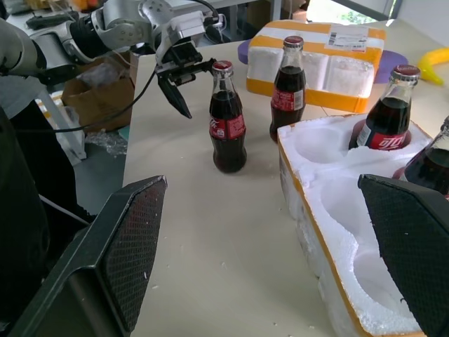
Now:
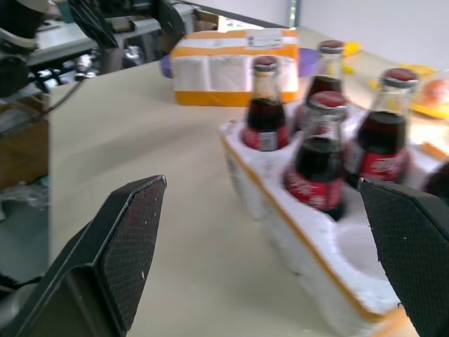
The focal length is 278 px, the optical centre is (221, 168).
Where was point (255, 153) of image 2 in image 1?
[304, 162]
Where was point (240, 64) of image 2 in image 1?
[315, 63]
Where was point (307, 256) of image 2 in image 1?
[326, 267]
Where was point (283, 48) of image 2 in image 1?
[364, 52]
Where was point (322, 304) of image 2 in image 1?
[331, 310]
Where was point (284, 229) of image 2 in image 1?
[312, 237]
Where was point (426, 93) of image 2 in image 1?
out of view
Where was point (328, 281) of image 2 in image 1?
[337, 294]
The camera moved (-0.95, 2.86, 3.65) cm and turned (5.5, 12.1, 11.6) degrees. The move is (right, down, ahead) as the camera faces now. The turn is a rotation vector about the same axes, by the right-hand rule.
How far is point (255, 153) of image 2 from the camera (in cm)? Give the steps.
In image 1: (304, 162)
Lens distortion: small
With the camera's turn undone = (304, 162) rotated by (-5.5, -12.1, -11.6) degrees = (243, 178)
Parallax in y = 178 − 153 = 25 px
Pixels from centre = 178 − 168 = 10 px
Depth = (focal length × move down − pixels from centre × move ahead) / parallax = (278 × 2.86 − 10 × 3.65) / 25 = (795.08 − 36.5) / 25 = 758.58 / 25 = 30.3 cm
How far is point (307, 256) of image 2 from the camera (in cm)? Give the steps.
In image 1: (326, 267)
Lens distortion: small
With the camera's turn undone = (326, 267) rotated by (-5.5, -12.1, -11.6) degrees = (285, 274)
Parallax in x = 285 − 307 = -22 px
Pixels from centre = 285 − 221 = 64 px
Depth = (focal length × move right − pixels from centre × move ahead) / parallax = (278 × (-0.95) − 64 × 3.65) / (-22) = (-264.1 − 233.6) / (-22) = -497.7 / (-22) = 22.6 cm
